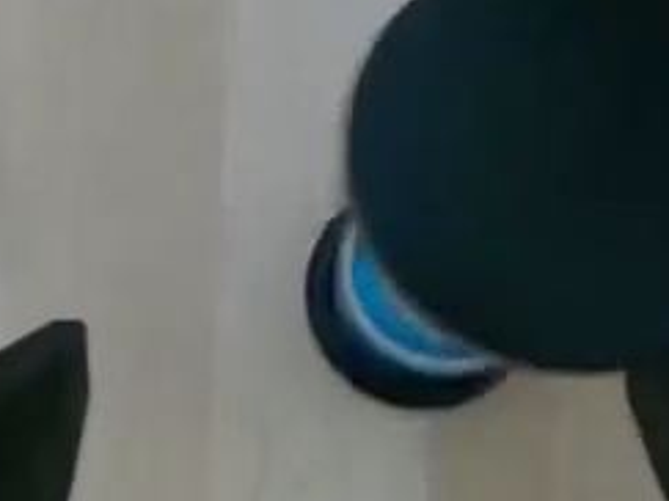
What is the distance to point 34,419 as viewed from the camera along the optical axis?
8.7 centimetres

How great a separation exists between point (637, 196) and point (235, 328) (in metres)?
0.12

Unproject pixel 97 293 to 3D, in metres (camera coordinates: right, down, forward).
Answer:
(-0.052, 0.009, 0.191)

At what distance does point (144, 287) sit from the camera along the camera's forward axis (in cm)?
19.1

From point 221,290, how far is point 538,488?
7.5 cm

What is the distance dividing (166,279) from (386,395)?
0.172 feet

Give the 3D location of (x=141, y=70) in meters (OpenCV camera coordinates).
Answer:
(-0.043, -0.040, 0.194)

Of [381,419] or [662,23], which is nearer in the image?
[662,23]

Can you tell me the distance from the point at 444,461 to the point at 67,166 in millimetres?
102

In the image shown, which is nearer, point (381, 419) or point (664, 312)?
point (664, 312)

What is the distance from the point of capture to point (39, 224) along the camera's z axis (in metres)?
0.19

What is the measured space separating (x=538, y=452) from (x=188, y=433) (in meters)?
0.07

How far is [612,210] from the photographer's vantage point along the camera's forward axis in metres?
0.08

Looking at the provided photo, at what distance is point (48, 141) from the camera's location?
195 millimetres

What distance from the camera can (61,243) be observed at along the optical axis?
0.19 m

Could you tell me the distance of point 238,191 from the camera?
191 millimetres

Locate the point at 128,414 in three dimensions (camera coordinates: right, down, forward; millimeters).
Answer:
(-44, 35, 189)

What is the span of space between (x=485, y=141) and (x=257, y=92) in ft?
0.39

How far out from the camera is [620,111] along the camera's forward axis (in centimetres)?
8.1

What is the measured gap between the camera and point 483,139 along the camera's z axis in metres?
0.08
